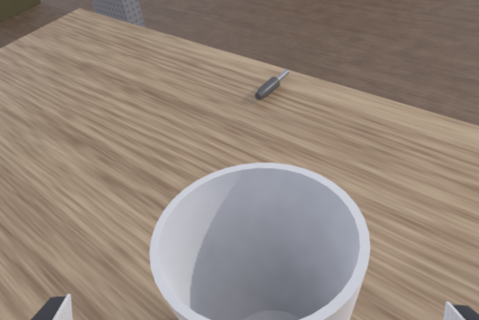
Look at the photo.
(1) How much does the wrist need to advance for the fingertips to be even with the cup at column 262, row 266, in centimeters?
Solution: 9.4 centimeters more.
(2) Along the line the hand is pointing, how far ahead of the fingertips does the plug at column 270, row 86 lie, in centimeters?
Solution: About 27.2 centimeters, forward only.
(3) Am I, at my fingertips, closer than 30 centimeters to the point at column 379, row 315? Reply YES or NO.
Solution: YES.
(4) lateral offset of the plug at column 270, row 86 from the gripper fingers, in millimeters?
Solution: Roughly 34 millimeters right for the plug at column 270, row 86.
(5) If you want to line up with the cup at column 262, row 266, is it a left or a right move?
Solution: From what I can see, right.
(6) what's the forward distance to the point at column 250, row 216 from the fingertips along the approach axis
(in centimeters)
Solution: Around 8.4 centimeters to go.
